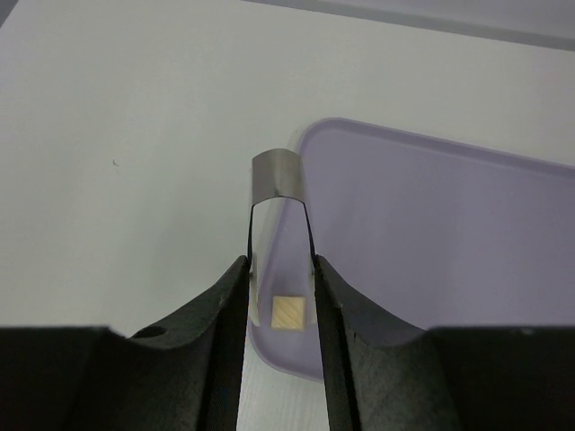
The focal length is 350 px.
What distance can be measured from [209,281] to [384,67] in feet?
0.89

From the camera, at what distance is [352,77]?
0.35 m

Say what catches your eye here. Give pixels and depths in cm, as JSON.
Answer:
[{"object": "purple tray", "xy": [431, 224], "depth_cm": 29.6}]

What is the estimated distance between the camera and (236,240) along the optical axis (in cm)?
29.9

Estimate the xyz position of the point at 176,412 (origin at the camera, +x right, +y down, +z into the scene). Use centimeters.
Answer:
(-1.8, 3.3, 5.8)

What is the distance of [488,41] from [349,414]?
0.42m

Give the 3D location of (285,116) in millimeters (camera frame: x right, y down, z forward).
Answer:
(0, -97, 341)

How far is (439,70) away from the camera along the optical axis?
35.6cm

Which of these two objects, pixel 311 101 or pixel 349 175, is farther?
pixel 311 101

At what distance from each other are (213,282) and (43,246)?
0.505ft

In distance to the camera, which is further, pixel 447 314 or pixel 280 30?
pixel 280 30

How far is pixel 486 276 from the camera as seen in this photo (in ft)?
0.92

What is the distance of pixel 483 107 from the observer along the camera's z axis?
1.111ft

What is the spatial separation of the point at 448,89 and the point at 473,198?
0.12 metres

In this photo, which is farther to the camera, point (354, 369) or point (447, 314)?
point (447, 314)

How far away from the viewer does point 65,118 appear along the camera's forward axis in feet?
1.14

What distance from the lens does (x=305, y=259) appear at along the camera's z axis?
289 millimetres

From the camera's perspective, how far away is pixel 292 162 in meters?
0.14
